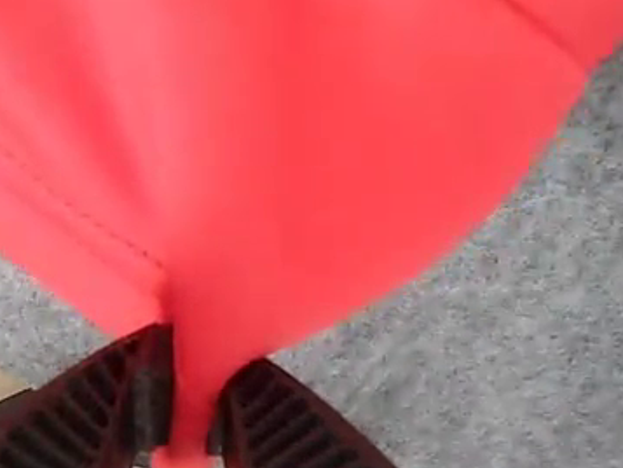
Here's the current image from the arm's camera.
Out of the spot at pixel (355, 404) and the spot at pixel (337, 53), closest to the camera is the spot at pixel (337, 53).
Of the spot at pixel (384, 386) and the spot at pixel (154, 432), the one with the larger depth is the spot at pixel (384, 386).
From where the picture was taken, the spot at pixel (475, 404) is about 8.8 inches away.
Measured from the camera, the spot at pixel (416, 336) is 8.3 inches away.
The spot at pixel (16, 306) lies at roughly 7.8 inches from the camera.
